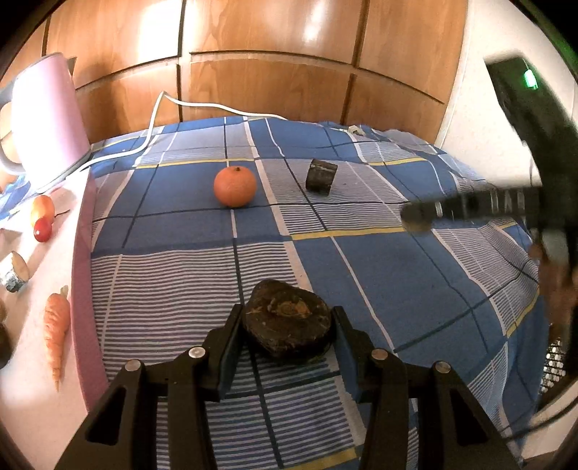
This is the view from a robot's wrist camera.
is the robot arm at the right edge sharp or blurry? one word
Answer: Blurry
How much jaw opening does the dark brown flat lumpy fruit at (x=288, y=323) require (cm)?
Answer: 4.3cm
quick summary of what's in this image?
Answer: A black gripper holds a dark round object over a table with a blue striped cloth, with a bin of small items on the left and another robot arm on the right.
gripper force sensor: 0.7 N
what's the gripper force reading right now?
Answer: The gripper force reads 0.7 N.
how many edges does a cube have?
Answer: A cube has 12 edges.
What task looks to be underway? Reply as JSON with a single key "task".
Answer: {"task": "picking up or placing small objects on a table"}
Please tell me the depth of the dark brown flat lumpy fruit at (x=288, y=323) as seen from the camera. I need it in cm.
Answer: 9.5cm
